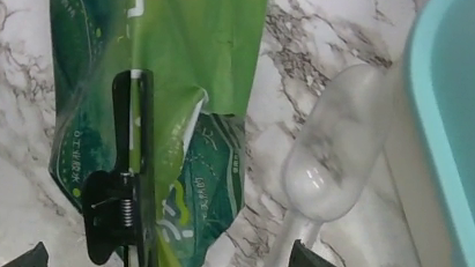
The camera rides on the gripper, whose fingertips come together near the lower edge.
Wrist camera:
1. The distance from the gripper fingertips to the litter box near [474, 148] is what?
The litter box near [474, 148] is 21.2 centimetres away.
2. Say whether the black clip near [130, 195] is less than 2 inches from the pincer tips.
yes
